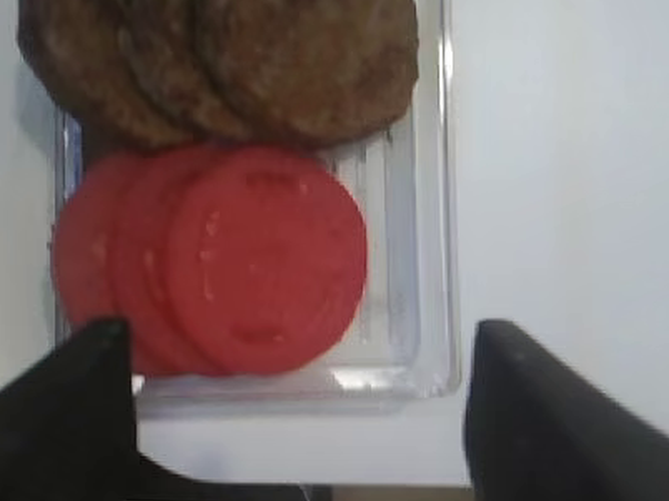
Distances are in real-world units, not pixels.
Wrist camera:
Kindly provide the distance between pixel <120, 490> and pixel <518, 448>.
5.6 cm

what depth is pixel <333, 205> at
30.4 cm

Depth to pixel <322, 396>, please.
31.8 cm

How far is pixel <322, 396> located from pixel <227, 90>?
12.5 cm

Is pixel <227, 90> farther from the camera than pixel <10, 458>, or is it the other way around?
Pixel <227, 90>

